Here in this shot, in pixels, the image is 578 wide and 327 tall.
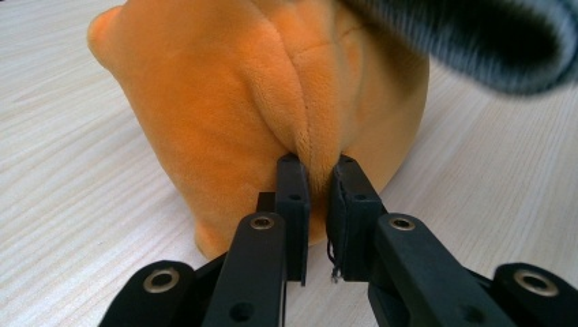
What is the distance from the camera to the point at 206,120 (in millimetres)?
90

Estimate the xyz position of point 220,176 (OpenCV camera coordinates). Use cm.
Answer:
(-2.3, 0.4, 9.7)

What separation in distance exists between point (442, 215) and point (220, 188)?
12.8cm

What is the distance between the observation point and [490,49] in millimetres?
71

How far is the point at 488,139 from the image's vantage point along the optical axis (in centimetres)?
20.4

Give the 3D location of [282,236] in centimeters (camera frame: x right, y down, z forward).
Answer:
(-0.1, 1.6, 6.3)

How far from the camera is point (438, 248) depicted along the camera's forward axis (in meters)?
0.061

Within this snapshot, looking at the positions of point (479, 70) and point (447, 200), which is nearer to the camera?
point (479, 70)

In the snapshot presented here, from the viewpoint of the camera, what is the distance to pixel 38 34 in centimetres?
25.7

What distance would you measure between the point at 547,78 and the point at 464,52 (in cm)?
1.9

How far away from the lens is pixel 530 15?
0.060 meters

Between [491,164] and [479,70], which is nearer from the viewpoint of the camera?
[479,70]

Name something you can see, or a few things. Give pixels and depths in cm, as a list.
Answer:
- orange plush toy (273, 102): 8.3 cm
- grey fuzzy cloth (490, 41): 7.1 cm
- counter (82, 205): 15.5 cm

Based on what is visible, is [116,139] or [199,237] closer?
[199,237]

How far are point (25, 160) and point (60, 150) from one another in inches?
0.72

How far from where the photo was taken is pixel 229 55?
0.271 ft

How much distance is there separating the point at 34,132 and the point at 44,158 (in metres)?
0.027

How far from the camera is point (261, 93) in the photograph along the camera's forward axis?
83 millimetres
